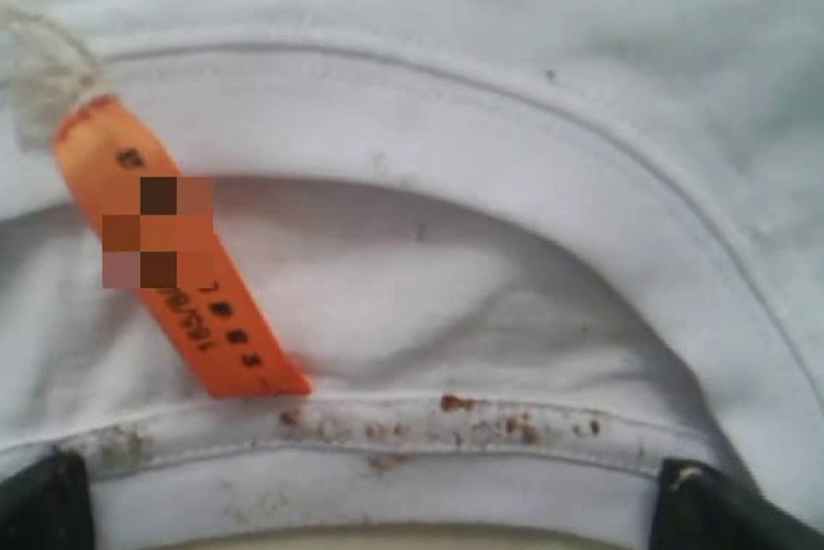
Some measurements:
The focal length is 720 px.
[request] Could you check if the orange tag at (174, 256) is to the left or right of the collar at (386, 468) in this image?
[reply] left
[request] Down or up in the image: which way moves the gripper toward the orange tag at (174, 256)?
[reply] up
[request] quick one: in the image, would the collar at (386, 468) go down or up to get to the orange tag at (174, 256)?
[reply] up
